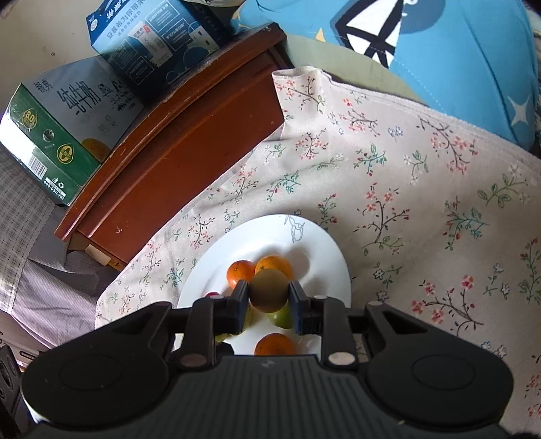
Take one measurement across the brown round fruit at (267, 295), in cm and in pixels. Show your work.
Real size: about 2.5 cm
Opposite edges: (267, 312), (269, 268)
Size in the image = sqrt((269 - 267)^2 + (312 - 268)^2) = 44 px
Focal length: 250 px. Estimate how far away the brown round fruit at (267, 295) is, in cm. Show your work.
Distance = focal length * real size / size in the image = 250 * 2.5 / 44 = 14.2 cm
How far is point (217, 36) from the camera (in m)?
0.396
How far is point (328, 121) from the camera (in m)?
0.311
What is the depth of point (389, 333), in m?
0.065
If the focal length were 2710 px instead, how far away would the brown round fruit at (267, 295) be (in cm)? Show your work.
Distance = focal length * real size / size in the image = 2710 * 2.5 / 44 = 154.0 cm
